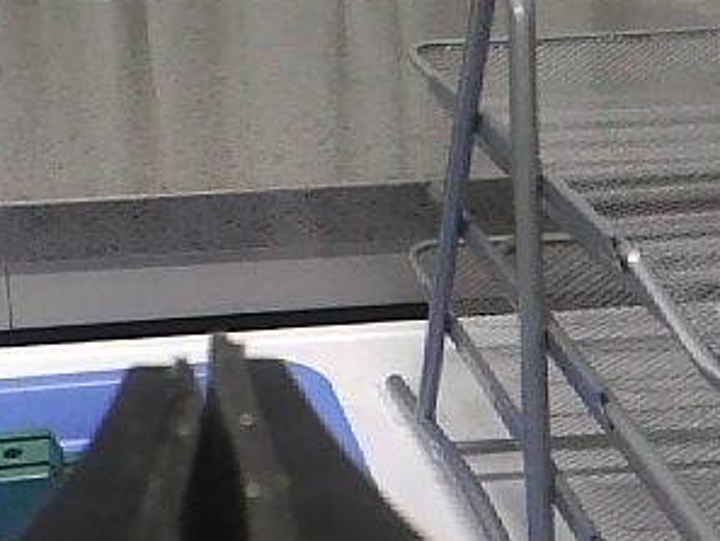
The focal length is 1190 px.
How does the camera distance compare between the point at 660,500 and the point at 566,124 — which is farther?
the point at 566,124

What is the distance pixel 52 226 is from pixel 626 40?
0.35 metres

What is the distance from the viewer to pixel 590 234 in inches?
16.61

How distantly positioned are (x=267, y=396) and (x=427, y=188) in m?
0.63

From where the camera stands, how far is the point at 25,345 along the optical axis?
2.414 feet

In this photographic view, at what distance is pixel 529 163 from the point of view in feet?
1.47

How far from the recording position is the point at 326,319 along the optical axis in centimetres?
76.6

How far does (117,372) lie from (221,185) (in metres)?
0.14

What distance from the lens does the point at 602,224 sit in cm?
41.5

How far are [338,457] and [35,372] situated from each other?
62.3 cm

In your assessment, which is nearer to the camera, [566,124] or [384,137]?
[566,124]

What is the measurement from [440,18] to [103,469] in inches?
43.53

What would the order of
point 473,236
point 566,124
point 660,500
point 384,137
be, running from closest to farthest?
point 660,500 < point 473,236 < point 566,124 < point 384,137

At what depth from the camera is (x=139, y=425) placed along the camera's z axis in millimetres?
105

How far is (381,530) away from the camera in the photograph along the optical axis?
3.43 inches

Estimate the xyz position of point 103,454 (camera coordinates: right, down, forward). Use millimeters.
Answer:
(-21, 15, 99)

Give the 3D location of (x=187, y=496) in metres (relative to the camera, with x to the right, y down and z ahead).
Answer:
(-0.014, 0.019, 0.099)

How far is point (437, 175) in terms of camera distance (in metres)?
0.74

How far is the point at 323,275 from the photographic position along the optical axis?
75.3cm

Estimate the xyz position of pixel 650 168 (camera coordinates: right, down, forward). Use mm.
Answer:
(135, -49, 580)

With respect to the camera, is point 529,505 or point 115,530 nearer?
point 115,530

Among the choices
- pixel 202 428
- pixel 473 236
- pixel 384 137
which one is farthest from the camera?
pixel 384 137

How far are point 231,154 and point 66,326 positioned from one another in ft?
0.51
